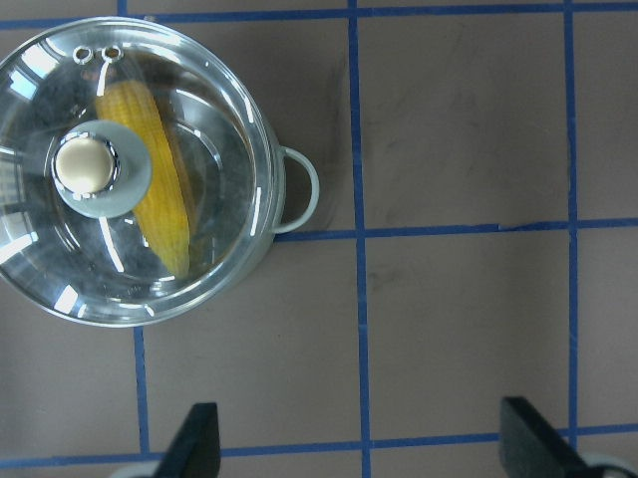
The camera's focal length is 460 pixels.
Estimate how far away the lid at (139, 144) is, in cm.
35.2
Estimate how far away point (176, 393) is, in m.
0.501
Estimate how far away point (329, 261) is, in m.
0.499
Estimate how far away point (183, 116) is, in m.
0.417
